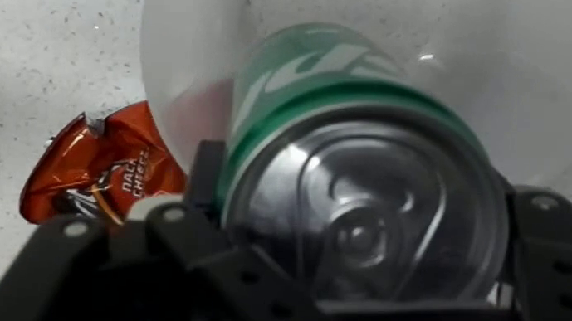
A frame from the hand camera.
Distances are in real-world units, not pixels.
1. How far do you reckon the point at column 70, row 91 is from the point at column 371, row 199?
25.6 centimeters
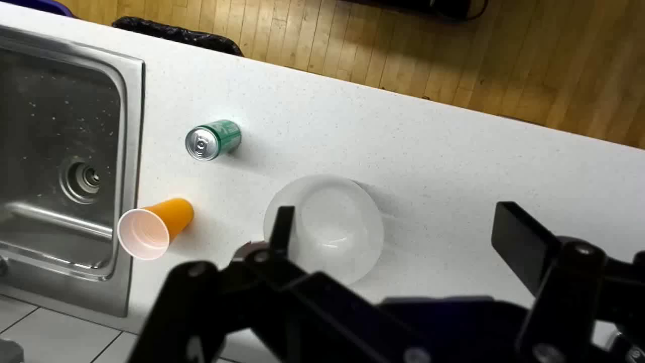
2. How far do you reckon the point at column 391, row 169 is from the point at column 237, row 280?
56.1 centimeters
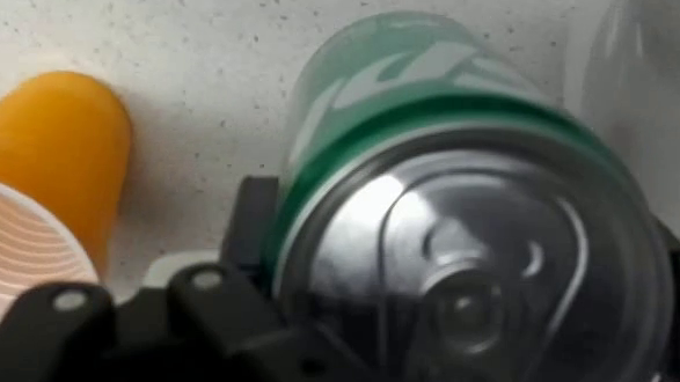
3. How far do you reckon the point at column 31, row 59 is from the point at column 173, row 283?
26.4 centimeters
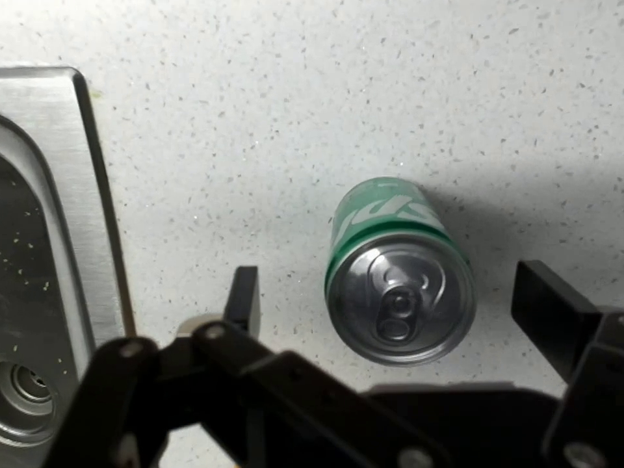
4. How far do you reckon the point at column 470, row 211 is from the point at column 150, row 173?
18.8 centimeters
